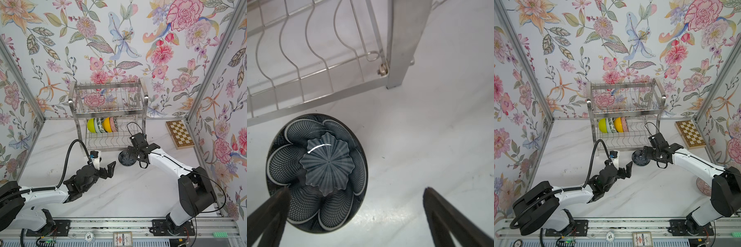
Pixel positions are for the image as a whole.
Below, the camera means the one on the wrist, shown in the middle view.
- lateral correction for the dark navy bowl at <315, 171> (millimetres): left: 52
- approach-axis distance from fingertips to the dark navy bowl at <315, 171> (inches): 3
